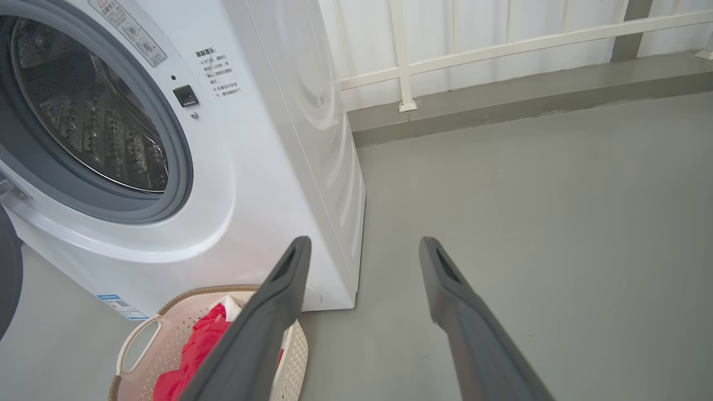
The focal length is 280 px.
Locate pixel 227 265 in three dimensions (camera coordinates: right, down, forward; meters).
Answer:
(-0.233, 0.074, 0.496)

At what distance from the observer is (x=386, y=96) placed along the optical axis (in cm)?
127.1

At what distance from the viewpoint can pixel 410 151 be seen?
1.086 meters

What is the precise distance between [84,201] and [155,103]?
0.906ft

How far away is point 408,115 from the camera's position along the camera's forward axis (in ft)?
3.824

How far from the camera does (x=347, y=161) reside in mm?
686

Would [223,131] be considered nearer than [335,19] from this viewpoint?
Yes

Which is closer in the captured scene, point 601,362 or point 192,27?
point 192,27

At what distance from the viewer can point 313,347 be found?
1.838 ft

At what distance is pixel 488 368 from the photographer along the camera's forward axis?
0.061 meters

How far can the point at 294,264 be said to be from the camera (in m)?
0.093

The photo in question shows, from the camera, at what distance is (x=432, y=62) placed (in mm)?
1115

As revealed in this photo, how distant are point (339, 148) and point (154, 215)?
0.374m

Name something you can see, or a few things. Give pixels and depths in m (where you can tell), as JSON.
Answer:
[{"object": "white railing", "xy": [445, 61], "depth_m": 1.119}, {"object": "basket", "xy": [138, 339]}]

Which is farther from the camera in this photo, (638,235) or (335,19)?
(335,19)

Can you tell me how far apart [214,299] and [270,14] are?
1.639ft

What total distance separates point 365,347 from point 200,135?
0.455 m

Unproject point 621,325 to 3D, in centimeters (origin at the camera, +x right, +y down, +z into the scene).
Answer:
(45.2, 17.1, 45.0)
